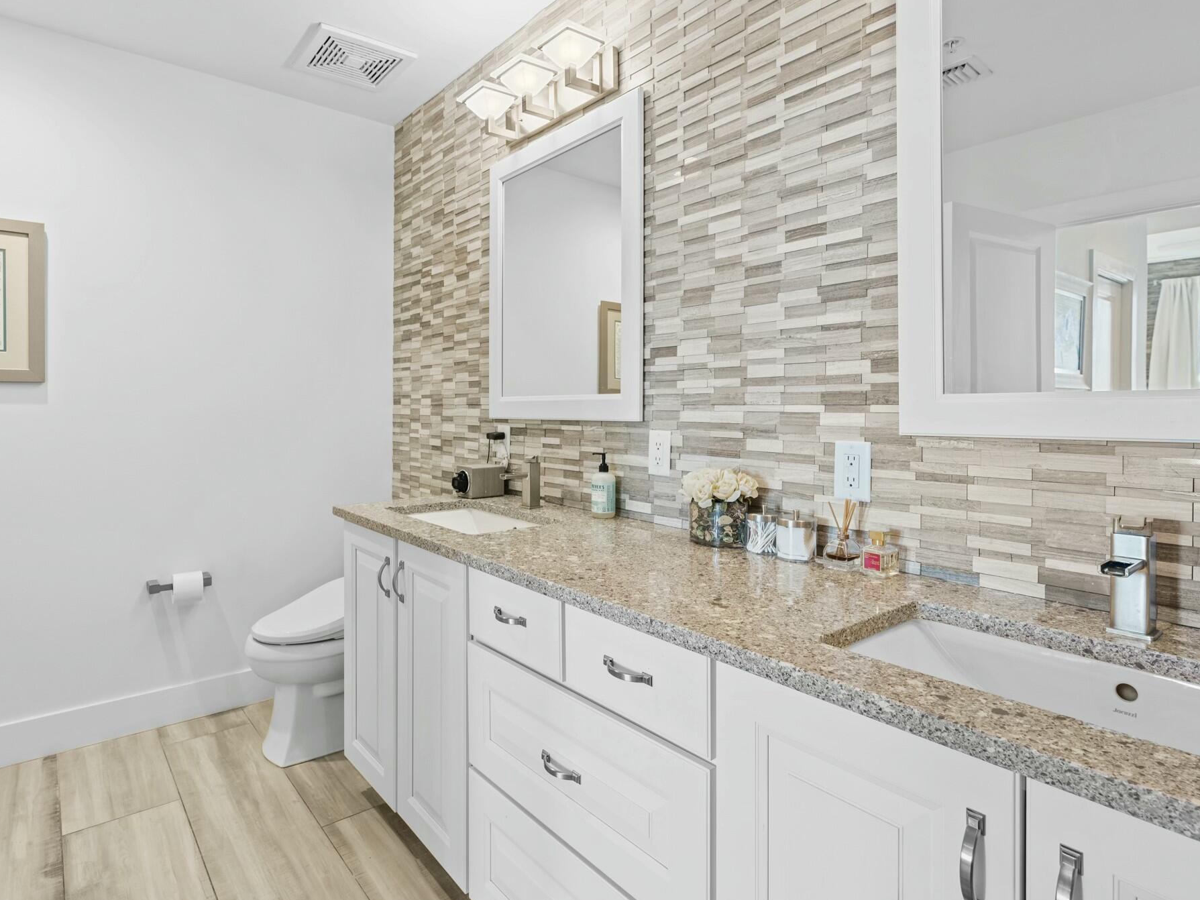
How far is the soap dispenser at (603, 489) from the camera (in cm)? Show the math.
Opposite edges: (604, 452), (603, 518)
Real size: about 18.6 cm
Size in the image = sqrt((604 - 603)^2 + (518 - 452)^2) = 66 px
Focal length: about 650 px
Distance = focal length * real size / size in the image = 650 * 18.6 / 66 = 183.2 cm
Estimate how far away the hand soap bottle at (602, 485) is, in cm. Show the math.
Opposite edges: (604, 452), (603, 518)
Real size: about 18.5 cm
Size in the image = sqrt((604 - 603)^2 + (518 - 452)^2) = 66 px
Distance = focal length * real size / size in the image = 650 * 18.5 / 66 = 182.2 cm
